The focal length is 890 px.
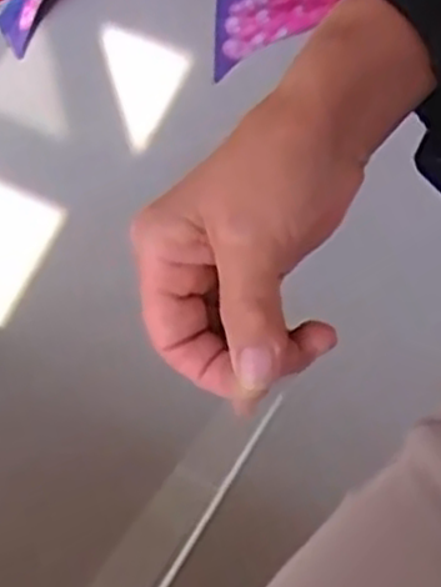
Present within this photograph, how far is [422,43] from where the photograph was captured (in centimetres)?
36.5

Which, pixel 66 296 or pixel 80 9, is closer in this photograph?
pixel 66 296

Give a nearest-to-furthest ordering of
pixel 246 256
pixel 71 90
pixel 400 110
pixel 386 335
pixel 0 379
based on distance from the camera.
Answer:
pixel 246 256
pixel 400 110
pixel 386 335
pixel 0 379
pixel 71 90

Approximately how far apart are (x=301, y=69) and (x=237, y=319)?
0.337ft

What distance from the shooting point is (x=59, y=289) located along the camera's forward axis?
1.127 meters

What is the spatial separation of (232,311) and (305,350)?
38 millimetres

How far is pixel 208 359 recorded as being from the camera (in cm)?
35.9

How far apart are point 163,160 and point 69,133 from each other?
14.0cm

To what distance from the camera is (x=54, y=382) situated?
44.12 inches

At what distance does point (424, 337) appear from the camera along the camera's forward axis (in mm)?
617

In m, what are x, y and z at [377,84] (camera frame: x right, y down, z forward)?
(0.064, -0.085, 0.359)

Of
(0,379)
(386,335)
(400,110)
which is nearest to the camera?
(400,110)

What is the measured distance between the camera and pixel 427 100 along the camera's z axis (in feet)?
1.261

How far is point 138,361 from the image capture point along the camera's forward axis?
1152mm

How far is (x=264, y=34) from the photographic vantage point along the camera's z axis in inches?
49.18

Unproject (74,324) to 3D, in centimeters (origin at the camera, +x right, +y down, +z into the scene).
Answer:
(-18.6, 3.9, 113.5)

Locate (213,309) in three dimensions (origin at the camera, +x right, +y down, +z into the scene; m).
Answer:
(-0.003, 0.006, 0.369)

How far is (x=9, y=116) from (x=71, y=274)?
255 millimetres

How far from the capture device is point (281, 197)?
32.5 cm

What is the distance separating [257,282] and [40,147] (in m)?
0.922

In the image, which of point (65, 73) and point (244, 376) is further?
point (65, 73)

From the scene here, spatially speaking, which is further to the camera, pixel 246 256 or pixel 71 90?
pixel 71 90

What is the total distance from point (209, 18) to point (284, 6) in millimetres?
110
